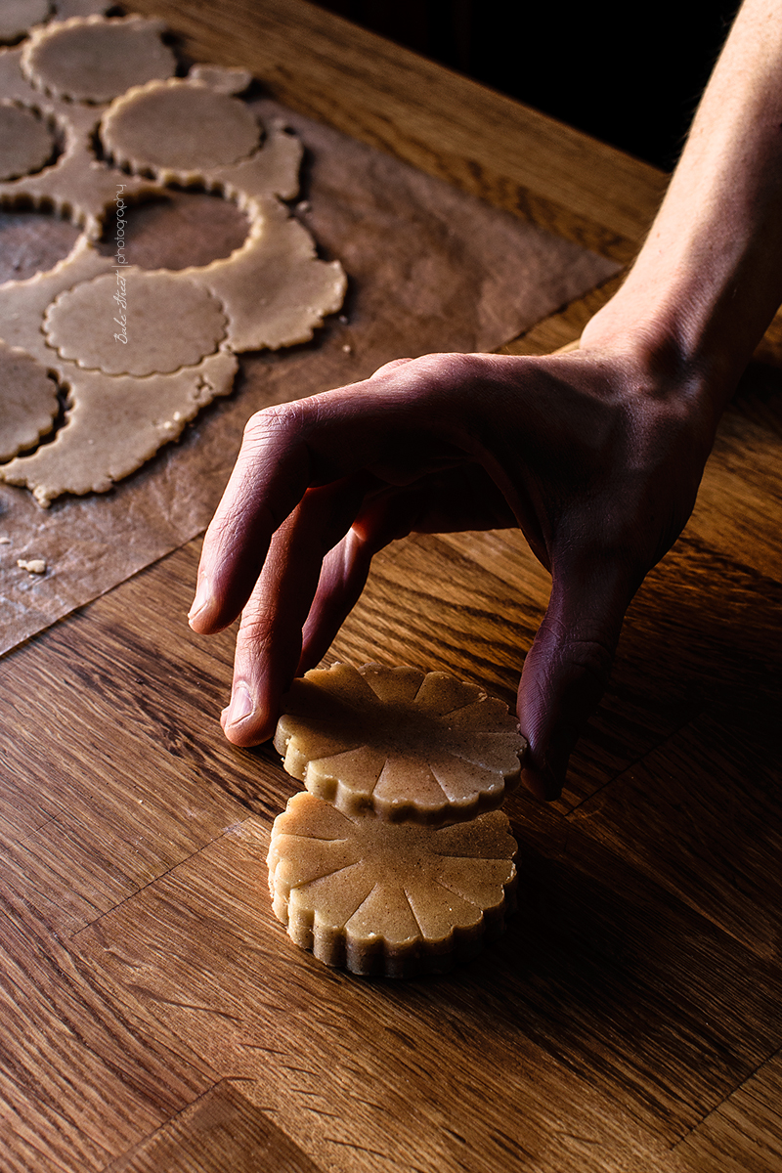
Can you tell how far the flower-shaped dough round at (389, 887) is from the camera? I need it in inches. 15.6
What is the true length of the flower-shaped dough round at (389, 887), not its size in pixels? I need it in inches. 2.4
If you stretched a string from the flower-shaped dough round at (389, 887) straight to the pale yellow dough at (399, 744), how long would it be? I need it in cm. 3.6
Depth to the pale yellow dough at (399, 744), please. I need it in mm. 403
